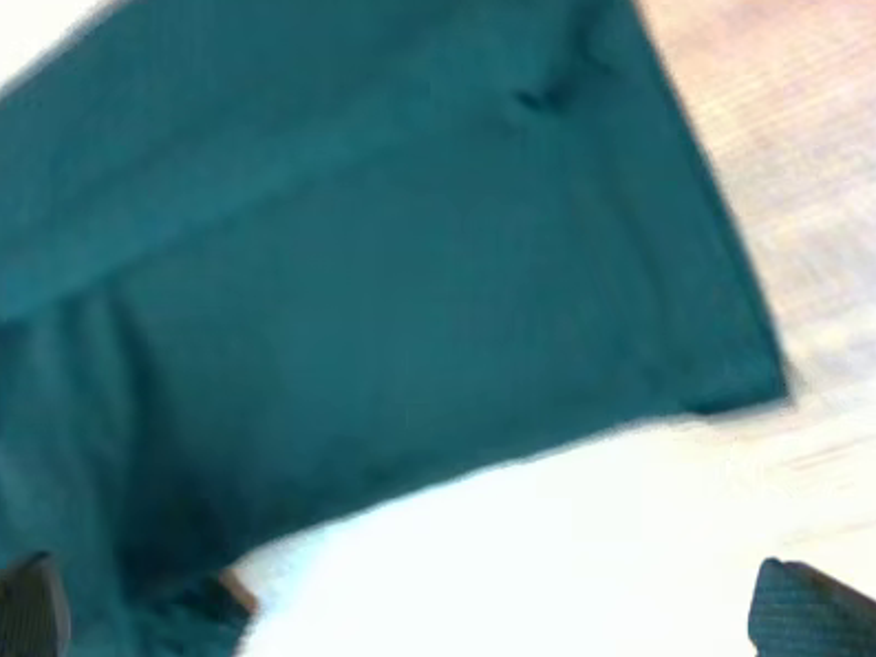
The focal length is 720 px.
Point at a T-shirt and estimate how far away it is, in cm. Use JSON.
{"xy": [310, 256], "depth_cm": 35.2}
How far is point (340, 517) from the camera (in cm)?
37.7
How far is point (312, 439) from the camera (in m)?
0.37
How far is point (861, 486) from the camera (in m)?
0.29
